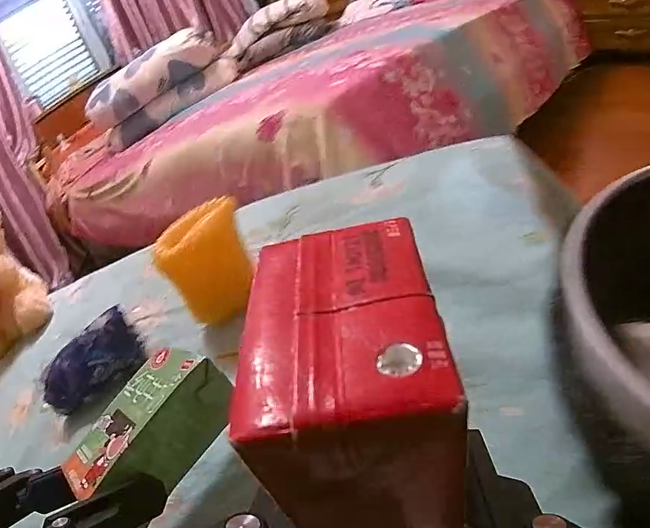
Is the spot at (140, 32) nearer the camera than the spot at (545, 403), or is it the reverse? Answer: spot at (545, 403)
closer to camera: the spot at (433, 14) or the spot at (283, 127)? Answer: spot at (283, 127)
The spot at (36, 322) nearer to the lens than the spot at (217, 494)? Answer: nope
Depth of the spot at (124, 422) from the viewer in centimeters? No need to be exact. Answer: 17
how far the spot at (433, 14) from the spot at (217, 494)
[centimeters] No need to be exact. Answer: 138
